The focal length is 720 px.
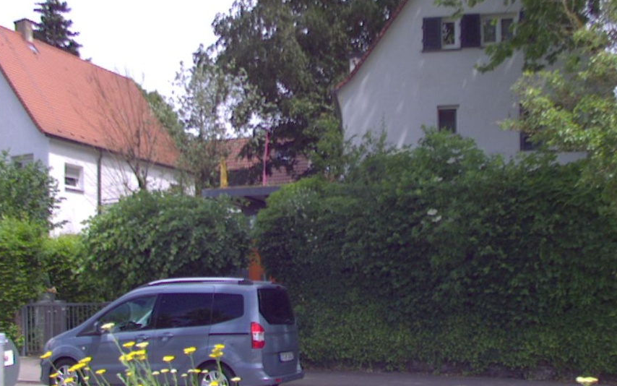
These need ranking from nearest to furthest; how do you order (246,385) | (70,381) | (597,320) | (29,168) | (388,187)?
1. (246,385)
2. (70,381)
3. (597,320)
4. (388,187)
5. (29,168)

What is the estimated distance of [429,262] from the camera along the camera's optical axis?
39.5 feet

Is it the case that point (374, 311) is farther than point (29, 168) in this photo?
No

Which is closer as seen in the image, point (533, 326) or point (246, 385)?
point (246, 385)

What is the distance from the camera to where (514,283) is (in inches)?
446

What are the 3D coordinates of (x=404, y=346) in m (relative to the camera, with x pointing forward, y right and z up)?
(12.28, 1.66, -2.57)

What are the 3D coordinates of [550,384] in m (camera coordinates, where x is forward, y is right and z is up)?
(10.96, 3.71, -2.87)

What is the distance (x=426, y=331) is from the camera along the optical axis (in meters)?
12.1

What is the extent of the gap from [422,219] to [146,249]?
5.39 metres

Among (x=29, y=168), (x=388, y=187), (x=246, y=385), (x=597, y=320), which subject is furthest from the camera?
(x=29, y=168)

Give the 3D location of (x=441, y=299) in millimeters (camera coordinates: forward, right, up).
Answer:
(11757, 2173, -1700)

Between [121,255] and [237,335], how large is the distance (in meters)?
5.30

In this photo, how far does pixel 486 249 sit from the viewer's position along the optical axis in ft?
37.9

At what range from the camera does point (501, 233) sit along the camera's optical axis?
37.8 feet

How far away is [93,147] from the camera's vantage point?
91.5 feet

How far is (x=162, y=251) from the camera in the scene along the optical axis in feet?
45.2

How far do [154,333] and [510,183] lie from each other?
5941 mm

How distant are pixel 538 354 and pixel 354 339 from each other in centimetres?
311

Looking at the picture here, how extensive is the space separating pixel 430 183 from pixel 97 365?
19.3 ft

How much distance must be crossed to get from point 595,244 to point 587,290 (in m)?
0.75

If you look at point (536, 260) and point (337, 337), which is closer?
point (536, 260)

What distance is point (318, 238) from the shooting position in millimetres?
12807

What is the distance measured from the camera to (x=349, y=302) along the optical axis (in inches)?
502
